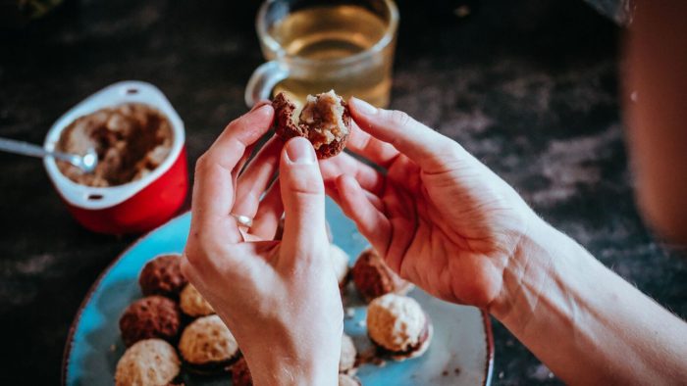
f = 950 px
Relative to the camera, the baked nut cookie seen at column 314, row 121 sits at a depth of 20 in.
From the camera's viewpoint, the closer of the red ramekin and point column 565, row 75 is the red ramekin.
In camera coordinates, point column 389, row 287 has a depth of 22 in.
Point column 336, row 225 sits 24 in from the camera.
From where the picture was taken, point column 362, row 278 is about 23 in away.
